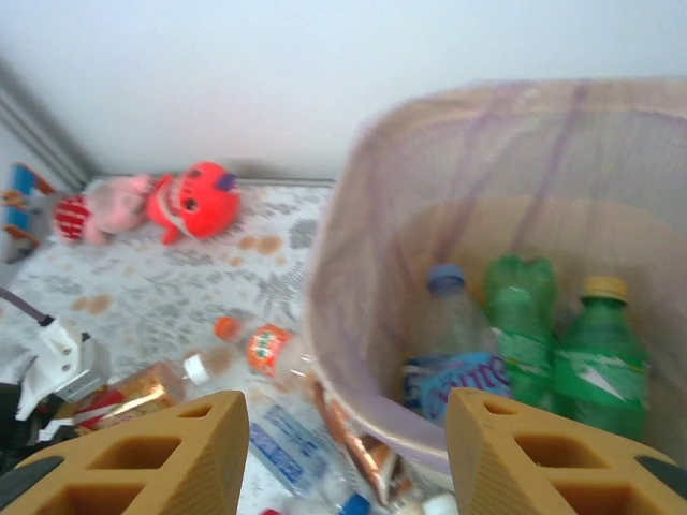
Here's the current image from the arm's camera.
1. Would you be wrong to say the green bottle at (599, 362) is in neither the centre nor the right of the picture?
(A) no
(B) yes
B
2. In standard image coordinates, is the x value of the bin at (566, 172) less than half the image width?
(A) yes
(B) no
B
